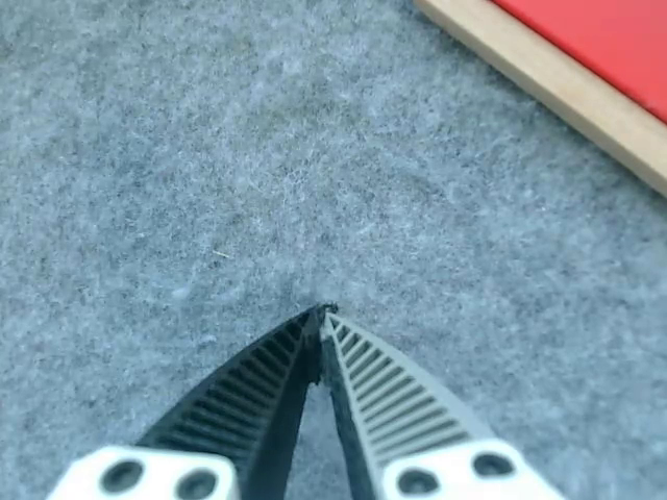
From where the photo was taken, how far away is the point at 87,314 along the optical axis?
15.9 centimetres

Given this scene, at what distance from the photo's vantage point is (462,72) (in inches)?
5.22

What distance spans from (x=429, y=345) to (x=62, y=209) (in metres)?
0.13

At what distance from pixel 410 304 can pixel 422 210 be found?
0.03 metres

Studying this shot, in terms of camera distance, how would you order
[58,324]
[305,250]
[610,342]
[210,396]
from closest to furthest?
[210,396] < [610,342] < [305,250] < [58,324]

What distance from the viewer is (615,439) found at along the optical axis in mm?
115

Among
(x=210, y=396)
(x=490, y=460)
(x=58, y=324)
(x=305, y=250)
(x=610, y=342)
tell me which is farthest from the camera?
(x=58, y=324)

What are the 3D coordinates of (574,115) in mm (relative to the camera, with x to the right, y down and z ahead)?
(61, -34, 119)

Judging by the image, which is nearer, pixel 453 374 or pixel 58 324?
pixel 453 374

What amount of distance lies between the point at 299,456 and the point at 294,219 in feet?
0.23

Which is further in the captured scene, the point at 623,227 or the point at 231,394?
the point at 623,227

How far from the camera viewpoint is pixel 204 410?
0.09m

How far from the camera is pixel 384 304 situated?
0.13 m

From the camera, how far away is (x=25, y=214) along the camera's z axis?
0.17 m

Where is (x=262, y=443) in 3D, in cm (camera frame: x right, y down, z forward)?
(-1.2, 3.4, 8.4)

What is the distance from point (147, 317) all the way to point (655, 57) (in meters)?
0.16

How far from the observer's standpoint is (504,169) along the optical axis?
0.13 m

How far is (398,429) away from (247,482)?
0.088 feet

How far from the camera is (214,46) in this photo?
154mm

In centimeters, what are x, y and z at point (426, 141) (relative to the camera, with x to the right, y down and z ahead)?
(2.7, -3.1, 13.4)

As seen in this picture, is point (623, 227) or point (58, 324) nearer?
point (623, 227)

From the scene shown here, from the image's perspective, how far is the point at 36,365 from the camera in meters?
0.16
